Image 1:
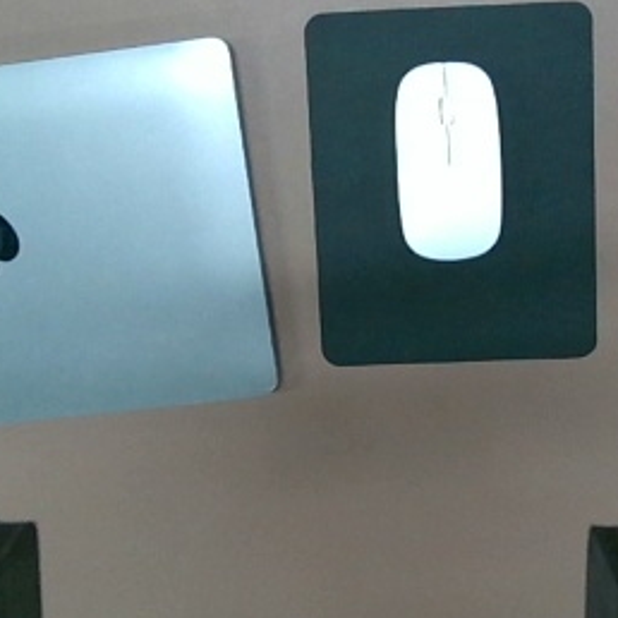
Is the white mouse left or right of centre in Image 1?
right
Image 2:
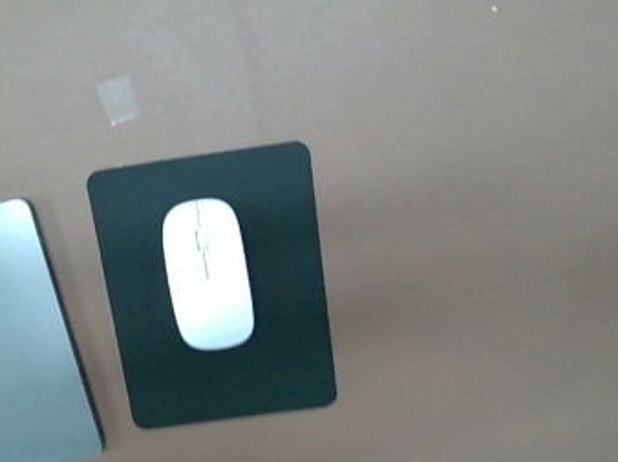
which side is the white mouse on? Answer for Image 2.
left
